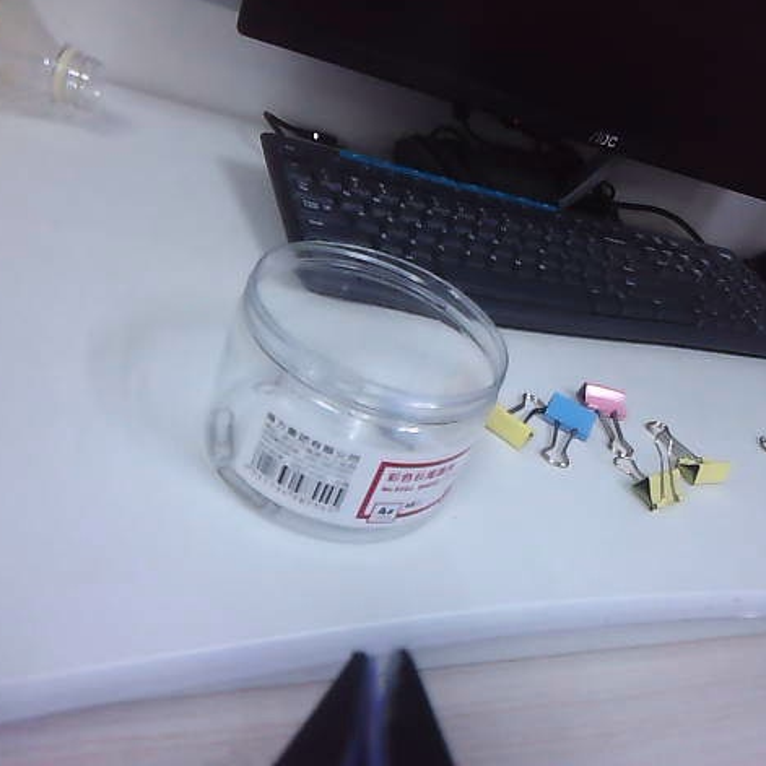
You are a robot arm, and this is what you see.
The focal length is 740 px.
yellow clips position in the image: (661, 485)
